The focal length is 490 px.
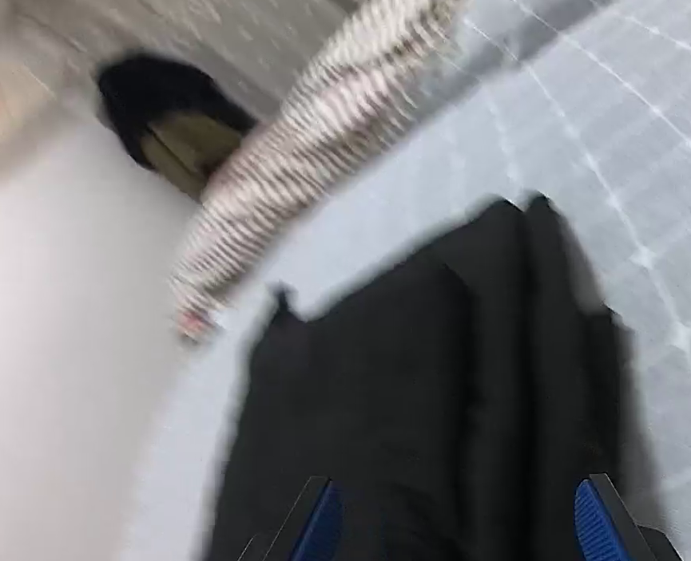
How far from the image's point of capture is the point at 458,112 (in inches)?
27.43

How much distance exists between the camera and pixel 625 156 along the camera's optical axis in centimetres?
32.6

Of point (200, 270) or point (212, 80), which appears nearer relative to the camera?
point (200, 270)

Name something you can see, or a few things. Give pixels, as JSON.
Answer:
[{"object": "garment", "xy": [425, 436]}]

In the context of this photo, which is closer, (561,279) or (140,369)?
(561,279)

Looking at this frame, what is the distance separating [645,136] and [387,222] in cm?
36.8

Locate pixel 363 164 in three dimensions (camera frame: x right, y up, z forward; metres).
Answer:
(0.027, 0.221, 0.922)

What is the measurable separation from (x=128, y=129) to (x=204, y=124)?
40.8 centimetres

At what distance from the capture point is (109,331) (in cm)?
175.6

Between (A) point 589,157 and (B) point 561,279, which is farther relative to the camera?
(A) point 589,157

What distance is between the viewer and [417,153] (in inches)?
28.53

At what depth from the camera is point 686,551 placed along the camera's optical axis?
13.9cm

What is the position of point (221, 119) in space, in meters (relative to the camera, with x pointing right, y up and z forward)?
(-0.622, 0.780, 2.241)

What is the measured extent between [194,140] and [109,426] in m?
1.286

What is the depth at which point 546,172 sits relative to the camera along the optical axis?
40.8 centimetres

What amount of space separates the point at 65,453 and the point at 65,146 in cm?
145.1

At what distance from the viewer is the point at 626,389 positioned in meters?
0.214

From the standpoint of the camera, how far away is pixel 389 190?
72.2 centimetres
